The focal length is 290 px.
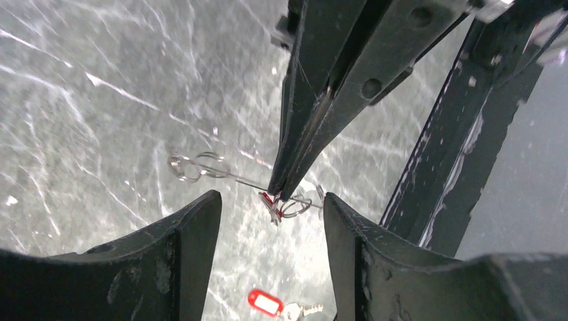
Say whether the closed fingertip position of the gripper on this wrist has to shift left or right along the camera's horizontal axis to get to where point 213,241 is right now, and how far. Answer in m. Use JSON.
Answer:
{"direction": "left", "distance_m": 0.026}

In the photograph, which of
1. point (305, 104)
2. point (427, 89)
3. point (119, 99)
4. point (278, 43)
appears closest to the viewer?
point (305, 104)

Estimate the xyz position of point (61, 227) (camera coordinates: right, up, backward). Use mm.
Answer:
(-275, -81, -354)

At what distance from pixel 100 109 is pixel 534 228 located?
0.628 metres

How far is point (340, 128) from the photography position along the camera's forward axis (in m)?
0.137

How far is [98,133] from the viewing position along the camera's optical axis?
1.189 ft

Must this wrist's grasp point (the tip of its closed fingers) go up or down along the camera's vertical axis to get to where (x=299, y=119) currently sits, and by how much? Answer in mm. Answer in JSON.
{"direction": "up", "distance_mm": 38}

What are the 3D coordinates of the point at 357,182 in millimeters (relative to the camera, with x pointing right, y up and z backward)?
(102, -28, -398)

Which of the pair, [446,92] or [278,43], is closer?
[278,43]

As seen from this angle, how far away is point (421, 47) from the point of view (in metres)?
0.105

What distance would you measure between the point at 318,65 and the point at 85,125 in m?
0.356

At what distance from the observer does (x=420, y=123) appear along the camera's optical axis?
410 millimetres

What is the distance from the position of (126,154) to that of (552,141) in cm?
60.5

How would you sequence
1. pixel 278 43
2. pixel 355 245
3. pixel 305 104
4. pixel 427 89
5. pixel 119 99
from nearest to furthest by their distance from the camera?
pixel 355 245, pixel 305 104, pixel 278 43, pixel 119 99, pixel 427 89

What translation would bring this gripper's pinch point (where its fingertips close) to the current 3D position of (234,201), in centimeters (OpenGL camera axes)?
(-5.7, -3.4, -22.9)

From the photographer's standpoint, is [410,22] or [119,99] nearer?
[410,22]

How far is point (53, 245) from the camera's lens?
35.3cm

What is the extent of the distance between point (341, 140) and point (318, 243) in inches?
5.67

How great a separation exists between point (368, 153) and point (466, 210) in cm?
16.5

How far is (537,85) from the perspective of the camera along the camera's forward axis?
1.403ft

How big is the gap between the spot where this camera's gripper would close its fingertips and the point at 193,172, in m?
0.250

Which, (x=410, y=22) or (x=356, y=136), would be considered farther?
(x=356, y=136)

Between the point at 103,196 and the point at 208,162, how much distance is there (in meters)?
0.137

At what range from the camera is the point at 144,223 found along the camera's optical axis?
0.366 metres

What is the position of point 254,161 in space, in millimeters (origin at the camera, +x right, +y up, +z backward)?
(-38, 1, -383)

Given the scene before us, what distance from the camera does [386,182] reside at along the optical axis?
402 mm

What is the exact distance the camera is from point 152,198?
367 mm
